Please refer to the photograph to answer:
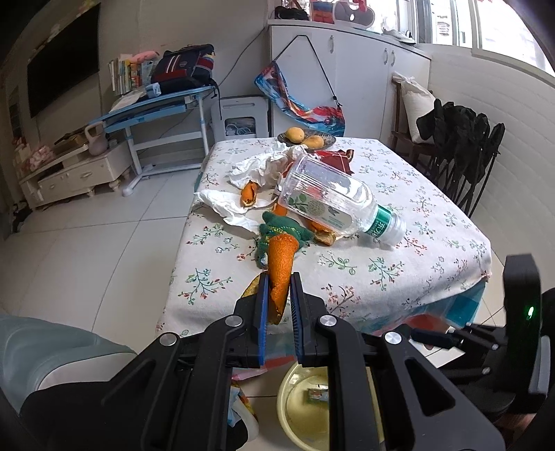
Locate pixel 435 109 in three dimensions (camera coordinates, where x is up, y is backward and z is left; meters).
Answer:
(0.634, -0.791, -0.871)

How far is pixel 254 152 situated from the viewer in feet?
1.575

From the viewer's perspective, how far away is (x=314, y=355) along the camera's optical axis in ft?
0.206

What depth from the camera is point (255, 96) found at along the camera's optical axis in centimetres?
112.2

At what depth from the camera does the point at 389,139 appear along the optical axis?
4.390 ft

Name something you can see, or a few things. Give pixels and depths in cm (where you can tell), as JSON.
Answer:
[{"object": "blue desk", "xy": [156, 107], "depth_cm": 90.3}, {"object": "green wrapper", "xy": [284, 229]}, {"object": "red wrapper", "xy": [335, 158], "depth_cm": 30.3}, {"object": "carton", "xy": [317, 395], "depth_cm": 36.8}, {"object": "flowered table", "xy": [398, 277], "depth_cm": 20.6}, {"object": "clear plastic bottle", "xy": [333, 205]}]

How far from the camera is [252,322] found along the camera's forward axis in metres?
0.079

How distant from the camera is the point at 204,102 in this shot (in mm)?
1142

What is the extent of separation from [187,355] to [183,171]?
5.043 feet

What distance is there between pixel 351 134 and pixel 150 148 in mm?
1522

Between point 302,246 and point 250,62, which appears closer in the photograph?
point 302,246

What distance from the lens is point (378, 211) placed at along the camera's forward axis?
0.745ft

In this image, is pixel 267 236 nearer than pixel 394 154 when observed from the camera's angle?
Yes

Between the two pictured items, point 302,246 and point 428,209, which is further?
point 428,209

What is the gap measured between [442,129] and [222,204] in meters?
1.202

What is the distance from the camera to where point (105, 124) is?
863 millimetres

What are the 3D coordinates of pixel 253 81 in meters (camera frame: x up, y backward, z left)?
(0.981, -1.216, 0.156)

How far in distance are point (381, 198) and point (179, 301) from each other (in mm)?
337
